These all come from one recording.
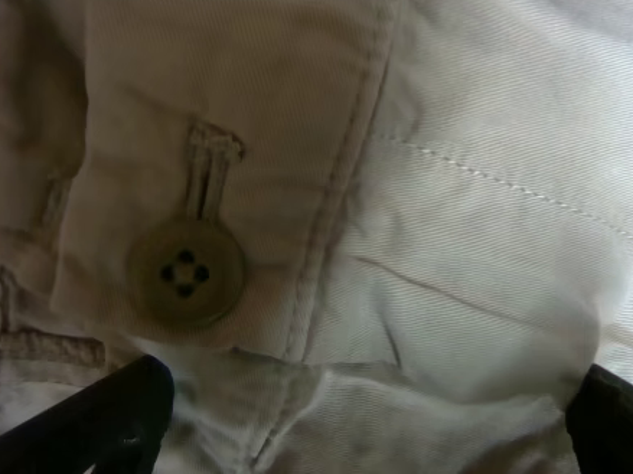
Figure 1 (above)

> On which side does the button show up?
left
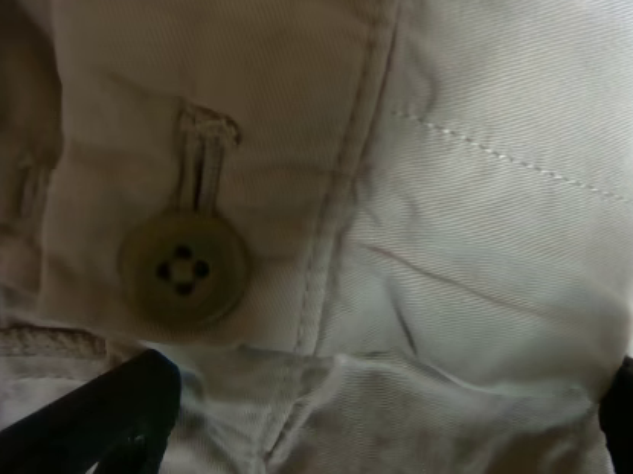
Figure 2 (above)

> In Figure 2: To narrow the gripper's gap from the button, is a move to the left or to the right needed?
left
